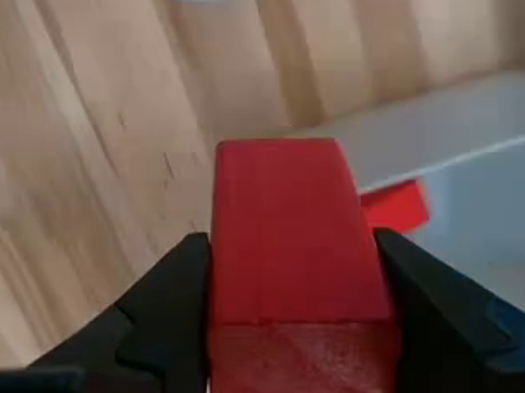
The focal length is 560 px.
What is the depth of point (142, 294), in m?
0.078
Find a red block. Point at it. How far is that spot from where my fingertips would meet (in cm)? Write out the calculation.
Where the fingertips would meet: at (288, 255), depth ≈ 10.9 cm
Red block: at (301, 311), depth ≈ 8.0 cm
Ahead = object depth − fingertip depth = 8.0 − 10.9 = -2.9 cm
Right of the fingertips ≈ -0.1 cm
Down from the fingertips ≈ 0.3 cm
Straight-line distance = √(ahead² + right² + down²) = √((-2.9)² + (-0.1)² + 0.3²) = 2.9 cm
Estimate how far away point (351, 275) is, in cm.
8.6
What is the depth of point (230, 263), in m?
0.089
